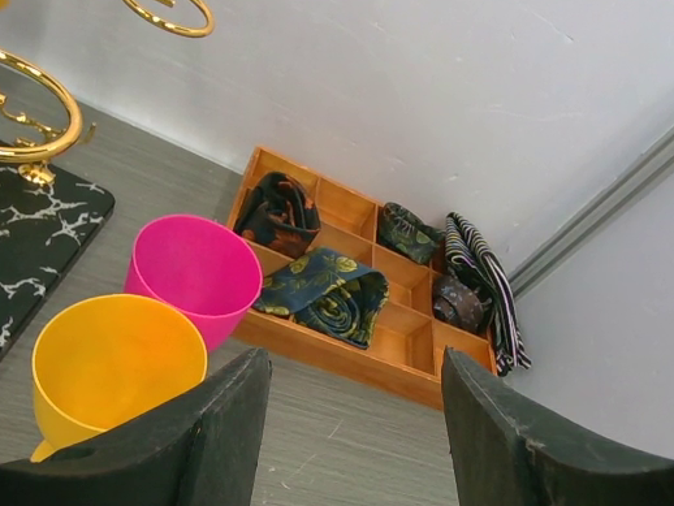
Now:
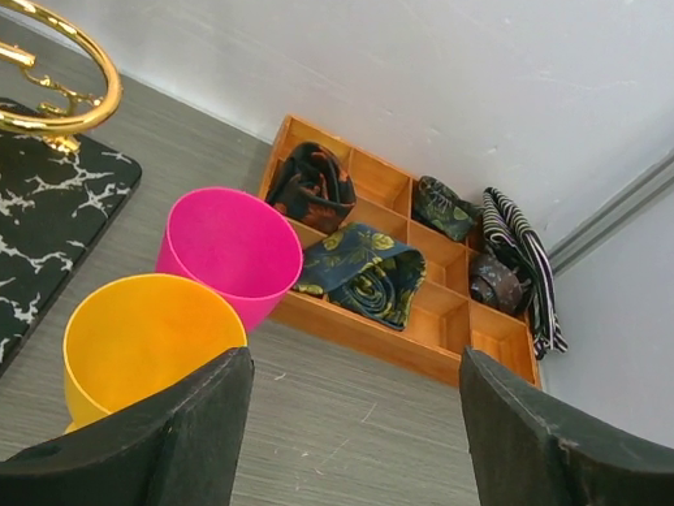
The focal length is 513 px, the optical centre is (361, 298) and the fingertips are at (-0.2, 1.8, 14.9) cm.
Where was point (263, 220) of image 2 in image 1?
[226, 244]
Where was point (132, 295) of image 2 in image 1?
[99, 315]
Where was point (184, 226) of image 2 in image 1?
[149, 251]
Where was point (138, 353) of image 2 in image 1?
[106, 370]
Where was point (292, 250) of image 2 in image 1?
[253, 272]
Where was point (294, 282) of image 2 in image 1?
[256, 302]
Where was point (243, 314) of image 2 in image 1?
[206, 332]
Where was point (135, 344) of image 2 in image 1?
[103, 361]
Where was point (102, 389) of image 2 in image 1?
[72, 407]
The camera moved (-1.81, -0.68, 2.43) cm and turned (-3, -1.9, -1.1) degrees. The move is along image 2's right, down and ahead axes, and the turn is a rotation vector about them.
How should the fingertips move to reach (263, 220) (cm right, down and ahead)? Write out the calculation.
Same point in image 1: (226, 244)
Lens distortion: small
With the camera's turn undone = (226, 244) rotated by (3, 1.9, 1.1) degrees = (244, 215)
Disparity in x = 244 − 263 = -19 px
Pixels from centre = 244 − 361 = -117 px
Depth = (focal length × move right − pixels from centre × move ahead) / disparity = (513 × (-1.81) − (-117) × 2.43) / (-19) = (-928.53 − (-284.31)) / (-19) = -644.22 / (-19) = 33.9 cm
Right of the camera = (x − centre x) × depth / focal length = (263 − 361) × 33.9 / 513 = -6.5 cm
Down from the camera = (y − centre y) × depth / focal length = (220 − 298) × 33.9 / 513 = -5.2 cm
From the fingertips = (right, down, depth) − fingertips = (-6.5, -5.2, 33.9) − (-0.2, 1.8, 14.9) = (-6.3, -7.0, 19.0) cm
Is that point where the fingertips would close? no
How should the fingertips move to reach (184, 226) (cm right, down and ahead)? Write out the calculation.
Same point in image 1: (149, 251)
Lens distortion: small
With the camera's turn undone = (149, 251) rotated by (3, 1.9, 1.1) degrees = (169, 221)
Disparity in x = 169 − 184 = -15 px
Pixels from centre = 169 − 361 = -192 px
Depth = (focal length × move right − pixels from centre × move ahead) / disparity = (513 × (-1.81) − (-192) × 2.43) / (-15) = (-928.53 − (-466.56)) / (-15) = -461.97 / (-15) = 30.8 cm
Right of the camera = (x − centre x) × depth / focal length = (184 − 361) × 30.8 / 513 = -10.6 cm
Down from the camera = (y − centre y) × depth / focal length = (226 − 298) × 30.8 / 513 = -4.3 cm
From the fingertips = (right, down, depth) − fingertips = (-10.6, -4.3, 30.8) − (-0.2, 1.8, 14.9) = (-10.4, -6.1, 15.9) cm
Is that point where the fingertips would close? no
